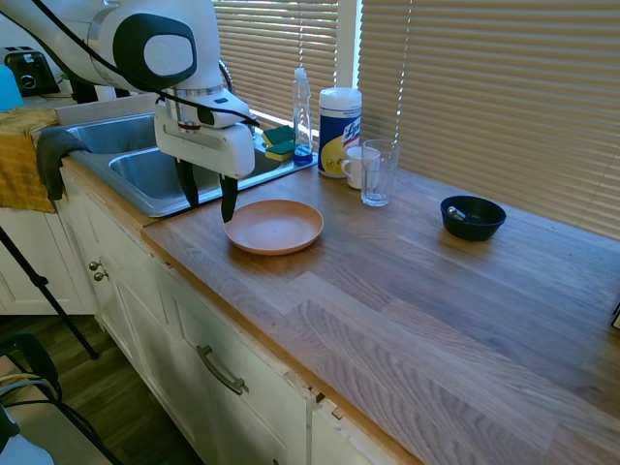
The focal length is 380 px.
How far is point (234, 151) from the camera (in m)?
0.55
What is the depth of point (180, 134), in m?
0.61
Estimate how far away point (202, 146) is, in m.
0.59
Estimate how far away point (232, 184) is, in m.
0.61
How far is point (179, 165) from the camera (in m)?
0.66
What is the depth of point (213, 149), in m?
0.57
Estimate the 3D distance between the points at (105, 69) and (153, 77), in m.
0.06
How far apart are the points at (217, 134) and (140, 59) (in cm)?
13.8
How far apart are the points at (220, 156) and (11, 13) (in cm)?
27.8
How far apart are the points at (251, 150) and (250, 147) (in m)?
0.005
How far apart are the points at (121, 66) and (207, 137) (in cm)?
16.2
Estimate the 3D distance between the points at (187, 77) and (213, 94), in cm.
6.0
